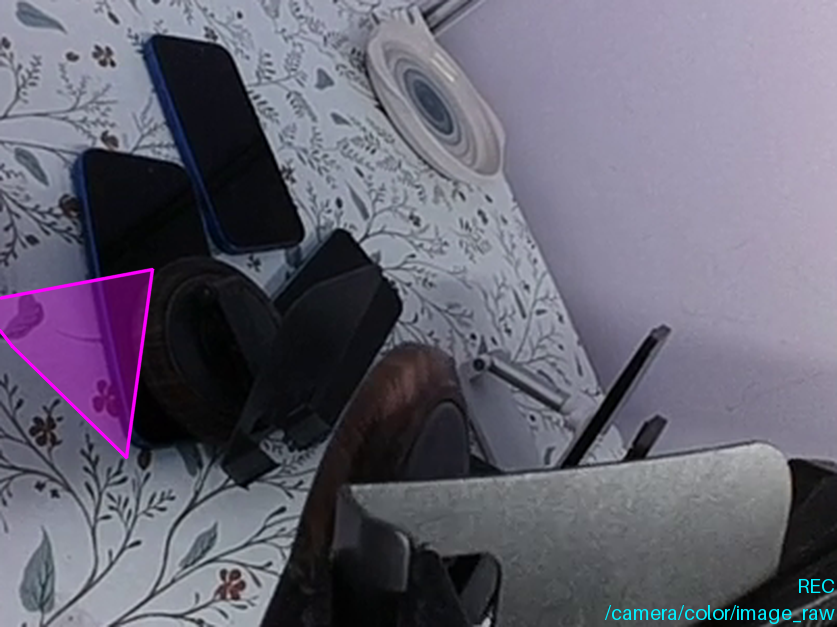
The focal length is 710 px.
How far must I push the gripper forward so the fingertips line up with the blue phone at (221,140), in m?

0.326

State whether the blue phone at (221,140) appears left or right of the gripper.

left

